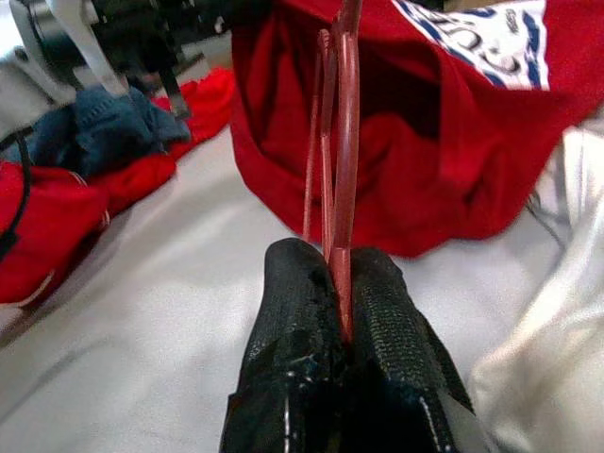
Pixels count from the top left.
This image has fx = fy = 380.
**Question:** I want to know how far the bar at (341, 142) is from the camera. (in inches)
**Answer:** 2.9

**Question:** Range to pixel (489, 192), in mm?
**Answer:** 228

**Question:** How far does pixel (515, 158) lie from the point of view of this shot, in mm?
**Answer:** 226

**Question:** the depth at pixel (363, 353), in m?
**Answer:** 0.061

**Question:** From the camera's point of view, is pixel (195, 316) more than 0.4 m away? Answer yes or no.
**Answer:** No.

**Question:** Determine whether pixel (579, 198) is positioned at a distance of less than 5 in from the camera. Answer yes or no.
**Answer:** No.

